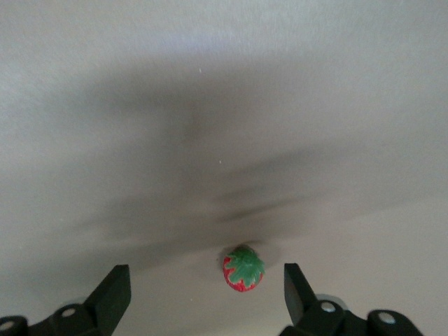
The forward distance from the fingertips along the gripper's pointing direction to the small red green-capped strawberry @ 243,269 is 0.036 m.
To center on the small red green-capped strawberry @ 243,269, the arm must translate right.
